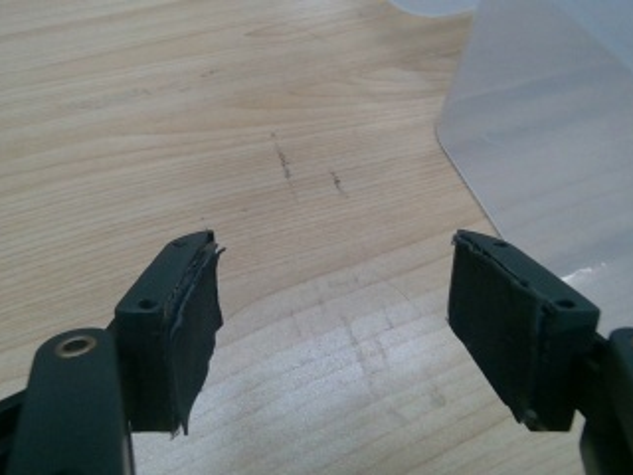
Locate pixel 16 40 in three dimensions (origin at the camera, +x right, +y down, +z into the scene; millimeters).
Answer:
(-178, -117, 243)

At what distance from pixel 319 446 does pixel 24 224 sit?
0.515ft

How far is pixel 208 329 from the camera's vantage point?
0.304 ft

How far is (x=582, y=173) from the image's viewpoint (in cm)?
14.7

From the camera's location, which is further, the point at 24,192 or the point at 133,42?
the point at 133,42

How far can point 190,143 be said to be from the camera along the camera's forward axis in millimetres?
212

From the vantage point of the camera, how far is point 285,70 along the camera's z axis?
0.790 ft

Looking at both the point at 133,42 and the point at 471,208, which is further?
the point at 133,42

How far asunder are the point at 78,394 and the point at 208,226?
0.448 ft

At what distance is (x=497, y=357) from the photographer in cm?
8.7

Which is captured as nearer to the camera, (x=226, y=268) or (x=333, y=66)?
(x=226, y=268)

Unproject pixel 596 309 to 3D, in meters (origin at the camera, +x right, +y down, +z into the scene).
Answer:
(0.044, 0.011, 0.070)

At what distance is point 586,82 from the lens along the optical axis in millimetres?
134

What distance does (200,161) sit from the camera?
0.677ft

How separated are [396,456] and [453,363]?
0.040 m

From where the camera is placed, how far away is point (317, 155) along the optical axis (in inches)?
8.34

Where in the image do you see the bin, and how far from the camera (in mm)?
(584,139), 141 mm

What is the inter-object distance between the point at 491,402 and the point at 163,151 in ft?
0.589
